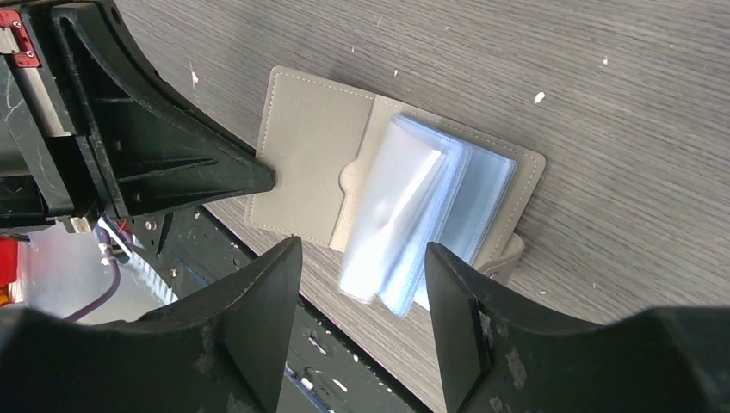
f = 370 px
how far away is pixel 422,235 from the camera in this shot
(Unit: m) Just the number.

0.178

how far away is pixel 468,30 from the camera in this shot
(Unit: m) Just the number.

0.191

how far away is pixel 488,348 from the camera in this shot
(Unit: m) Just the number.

0.073

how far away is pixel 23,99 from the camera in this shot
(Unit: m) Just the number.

0.151

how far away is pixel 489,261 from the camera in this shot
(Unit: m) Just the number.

0.181

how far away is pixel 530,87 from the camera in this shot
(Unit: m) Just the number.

0.179

